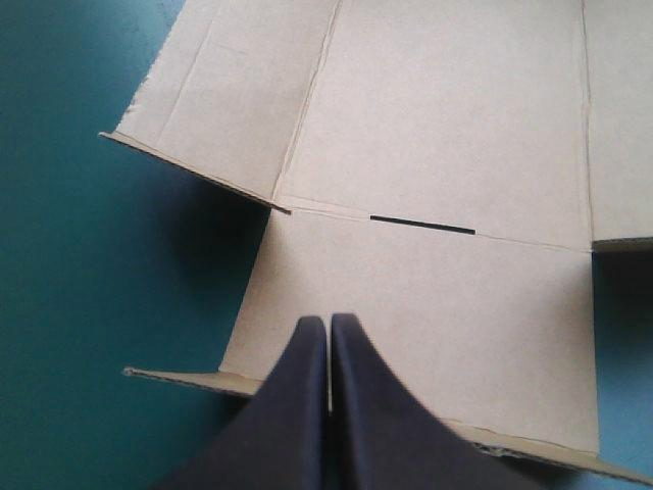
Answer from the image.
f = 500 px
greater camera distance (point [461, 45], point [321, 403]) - point [461, 45]
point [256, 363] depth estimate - 25.2 cm
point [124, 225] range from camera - 30.4 cm
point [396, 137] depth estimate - 31.7 cm
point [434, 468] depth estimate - 6.1 cm
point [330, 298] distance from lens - 26.8 cm
